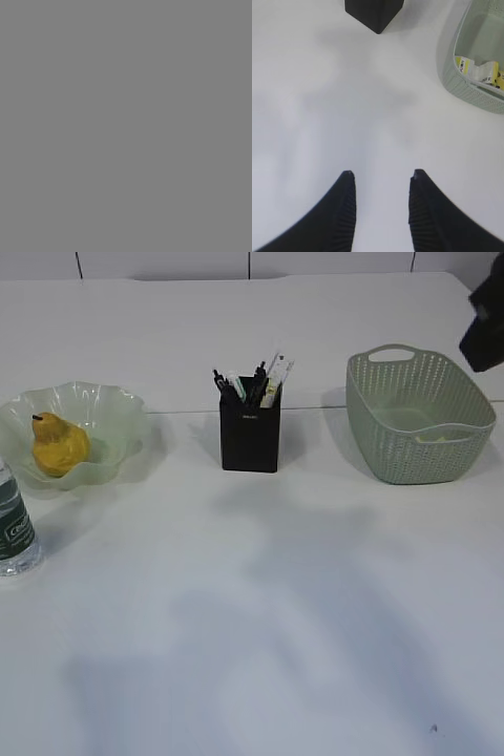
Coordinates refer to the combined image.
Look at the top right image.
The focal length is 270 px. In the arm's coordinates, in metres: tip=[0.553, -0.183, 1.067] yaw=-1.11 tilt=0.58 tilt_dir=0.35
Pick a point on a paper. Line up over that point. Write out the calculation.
Paper: pixel (485, 74)
Where the gripper would land: (363, 166)
Gap right in the image ≈ 0.194 m
Gap up in the image ≈ 0.147 m
Image right, in the arm's axes = (cos(yaw), sin(yaw)) = (cos(-1.11), sin(-1.11)) = (0.445, -0.896)
Image up, in the arm's axes = (-sin(yaw), cos(yaw)) = (0.896, 0.445)
Move = gap right × image right + gap up × image up = 0.194 × (0.445, -0.896) + 0.147 × (0.896, 0.445) = (0.218, -0.108) m
Goal = tip + move = (0.553, -0.183) + (0.218, -0.108) = (0.771, -0.291) m
Length of the move = √(0.218² + (-0.108)²) = 0.243 m
Lined up before the move (within 0.02 m)? 0.243 ≥ 0.02, so no
